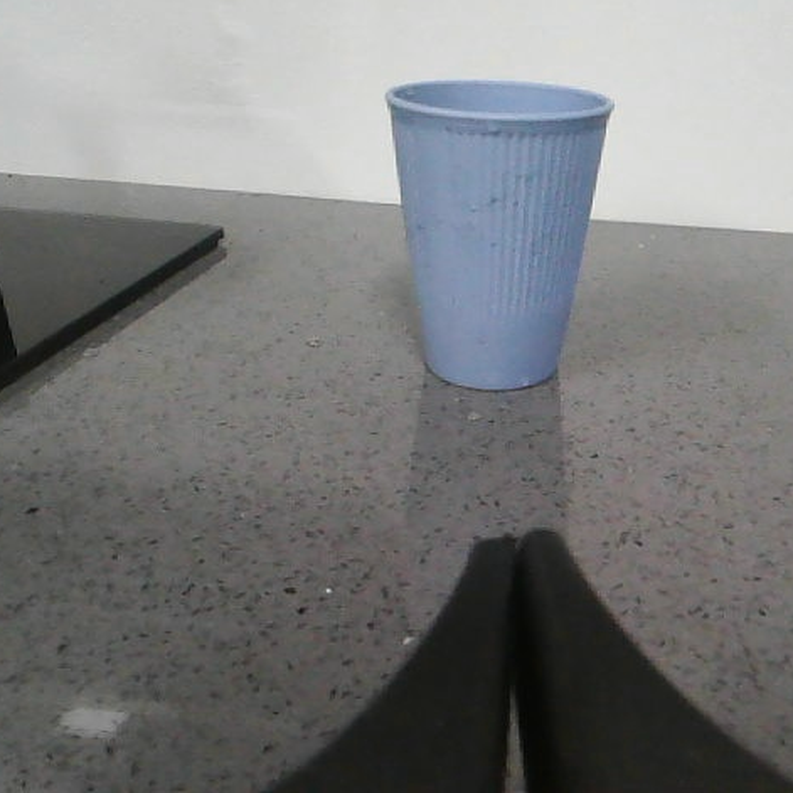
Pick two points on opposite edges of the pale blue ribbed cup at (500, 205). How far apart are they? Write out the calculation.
True size ~ 12.5 cm
Opposite edges: (500, 81), (500, 388)
Size in the image = 388 - 81 = 307 px
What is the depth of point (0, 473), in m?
0.260
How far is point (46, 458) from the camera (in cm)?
26.9
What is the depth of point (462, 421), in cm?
30.7
